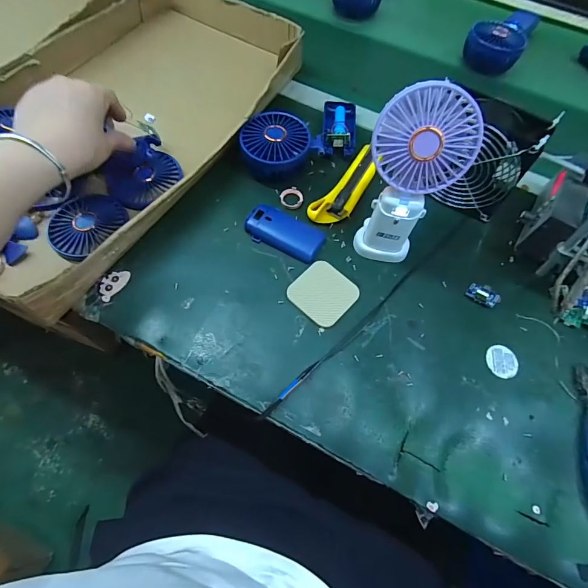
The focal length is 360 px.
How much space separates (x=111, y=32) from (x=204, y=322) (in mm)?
480

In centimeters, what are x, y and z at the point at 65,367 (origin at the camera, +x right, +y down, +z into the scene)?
(-72.6, 23.4, 114.5)

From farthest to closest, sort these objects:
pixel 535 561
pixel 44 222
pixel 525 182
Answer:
pixel 525 182, pixel 44 222, pixel 535 561

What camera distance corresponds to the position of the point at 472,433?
34.7cm

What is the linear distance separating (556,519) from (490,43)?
63.3 cm

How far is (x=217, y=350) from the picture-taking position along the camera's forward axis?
372mm

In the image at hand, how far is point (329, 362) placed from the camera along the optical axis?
0.370 m

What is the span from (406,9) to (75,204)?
66.0 centimetres

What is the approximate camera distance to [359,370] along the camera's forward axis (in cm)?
36.7

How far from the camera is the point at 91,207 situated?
428 mm

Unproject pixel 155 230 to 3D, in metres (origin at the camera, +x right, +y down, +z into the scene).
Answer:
(-0.165, -0.076, 0.429)

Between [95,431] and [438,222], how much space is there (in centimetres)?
103.6

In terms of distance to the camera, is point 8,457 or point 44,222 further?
point 8,457

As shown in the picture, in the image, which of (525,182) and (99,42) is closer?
(525,182)

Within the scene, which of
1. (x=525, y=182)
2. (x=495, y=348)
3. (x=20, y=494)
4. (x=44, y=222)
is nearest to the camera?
(x=495, y=348)

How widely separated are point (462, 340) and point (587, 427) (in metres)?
0.135

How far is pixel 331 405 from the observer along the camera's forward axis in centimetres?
35.3

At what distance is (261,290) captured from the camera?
0.402 meters

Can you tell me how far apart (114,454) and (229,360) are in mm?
816

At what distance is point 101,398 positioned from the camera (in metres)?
1.021

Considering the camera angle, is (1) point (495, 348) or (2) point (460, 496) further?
(1) point (495, 348)

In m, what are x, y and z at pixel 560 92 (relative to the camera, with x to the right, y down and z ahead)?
(0.418, -0.316, 0.564)

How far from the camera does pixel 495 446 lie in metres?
0.344
